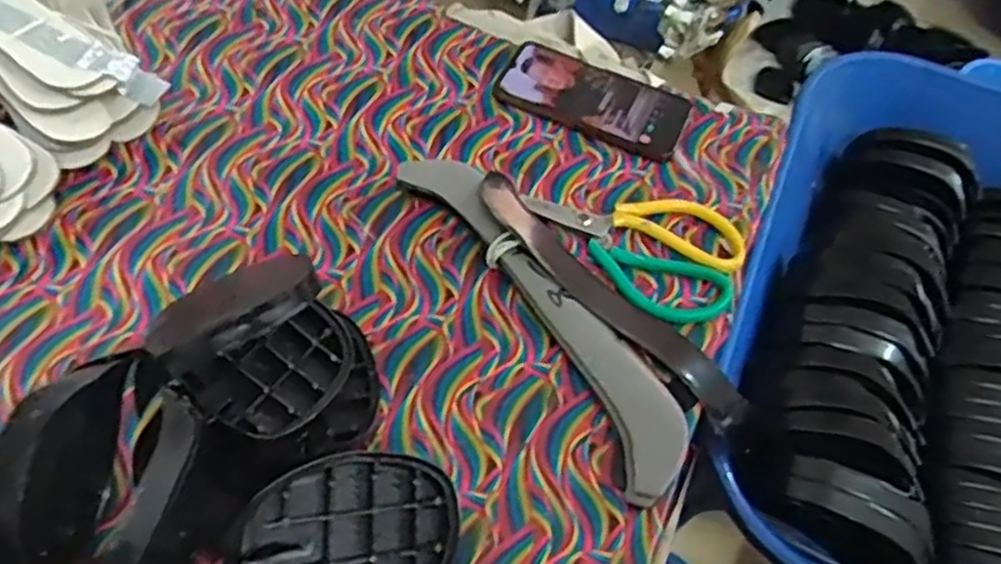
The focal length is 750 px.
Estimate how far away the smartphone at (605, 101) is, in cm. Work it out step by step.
Edge pixels: (507, 67), (681, 134)
Real size parallel to the image plane ≈ 15.9 cm
Apparent size = √((681 − 507)² + (134 − 67)²) = 186 px
Distance = focal length × real size / apparent size = 750 × 15.9 / 186 = 64.1 cm
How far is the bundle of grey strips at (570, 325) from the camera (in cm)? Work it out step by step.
Edge pixels: (442, 159), (675, 483)
Real size parallel to the image plane ≈ 27.7 cm
Apparent size = √((675 − 442)² + (483 − 159)²) = 399 px
Distance = focal length × real size / apparent size = 750 × 27.7 / 399 = 52.1 cm
